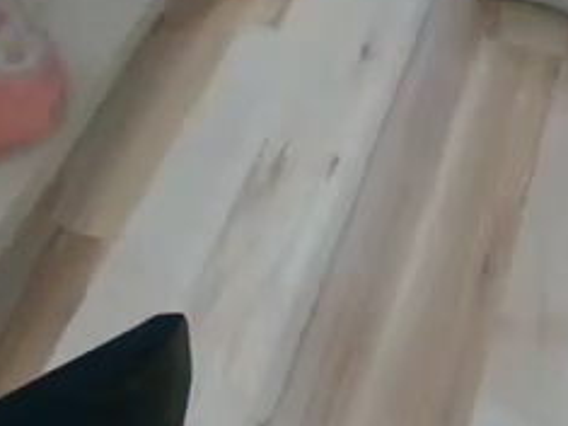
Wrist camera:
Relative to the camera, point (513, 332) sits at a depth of 32.6 cm.
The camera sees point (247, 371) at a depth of 32.9 cm.
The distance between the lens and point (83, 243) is 36.9 cm.
